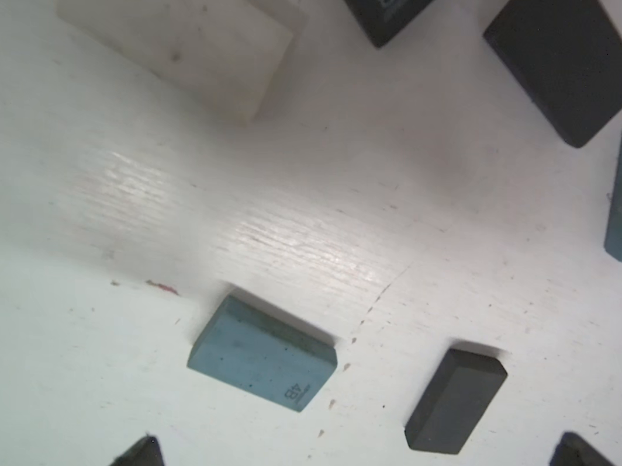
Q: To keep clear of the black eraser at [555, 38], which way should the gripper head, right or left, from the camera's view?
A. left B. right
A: A
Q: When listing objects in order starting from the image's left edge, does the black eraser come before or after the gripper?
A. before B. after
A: B
